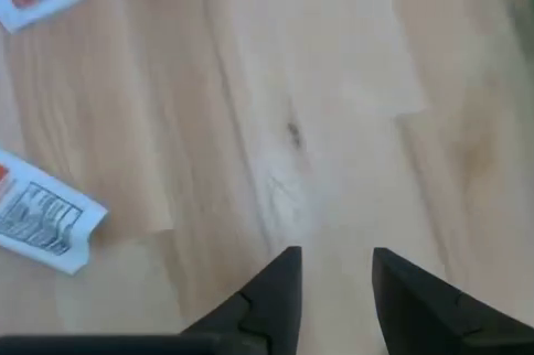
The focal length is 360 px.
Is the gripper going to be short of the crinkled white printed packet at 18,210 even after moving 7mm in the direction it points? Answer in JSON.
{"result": true}
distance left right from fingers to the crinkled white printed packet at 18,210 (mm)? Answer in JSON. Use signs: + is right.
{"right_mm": -109}
